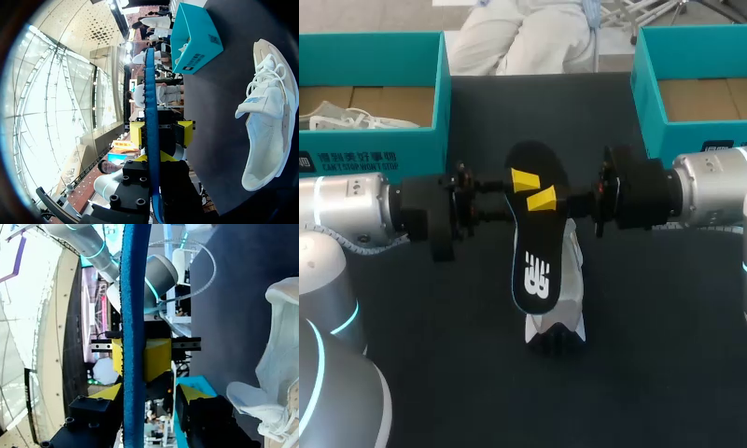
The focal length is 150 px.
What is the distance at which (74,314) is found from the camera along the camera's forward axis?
542.1 cm

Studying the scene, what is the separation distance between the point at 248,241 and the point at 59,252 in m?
6.28

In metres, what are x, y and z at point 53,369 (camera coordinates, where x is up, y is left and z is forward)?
(-1.245, 3.474, 4.628)

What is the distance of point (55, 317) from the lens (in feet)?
15.56

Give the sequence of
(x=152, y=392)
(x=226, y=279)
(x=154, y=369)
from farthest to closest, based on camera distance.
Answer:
(x=226, y=279) > (x=152, y=392) > (x=154, y=369)

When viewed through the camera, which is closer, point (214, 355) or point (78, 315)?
point (214, 355)

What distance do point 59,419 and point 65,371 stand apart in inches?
76.89

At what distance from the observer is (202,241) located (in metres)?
1.82

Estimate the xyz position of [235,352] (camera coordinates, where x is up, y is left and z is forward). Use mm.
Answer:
(-54, -263, 410)

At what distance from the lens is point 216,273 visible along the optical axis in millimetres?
522

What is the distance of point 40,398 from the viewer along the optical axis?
4112mm

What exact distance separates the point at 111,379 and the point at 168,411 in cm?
319.8

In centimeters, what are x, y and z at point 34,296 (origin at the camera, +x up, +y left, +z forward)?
(125.9, 384.9, 392.3)

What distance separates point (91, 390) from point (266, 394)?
705.1 centimetres

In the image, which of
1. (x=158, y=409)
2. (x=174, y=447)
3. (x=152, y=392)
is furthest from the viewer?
(x=174, y=447)

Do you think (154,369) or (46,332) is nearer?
(154,369)

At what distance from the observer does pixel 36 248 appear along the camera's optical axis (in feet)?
10.42

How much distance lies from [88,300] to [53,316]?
1.62m

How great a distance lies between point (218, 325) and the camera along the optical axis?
55.6 centimetres

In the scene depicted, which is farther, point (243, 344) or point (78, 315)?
point (78, 315)

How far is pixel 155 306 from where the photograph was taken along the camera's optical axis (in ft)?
1.15

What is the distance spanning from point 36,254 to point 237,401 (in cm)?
552.1

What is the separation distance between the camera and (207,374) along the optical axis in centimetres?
67.1
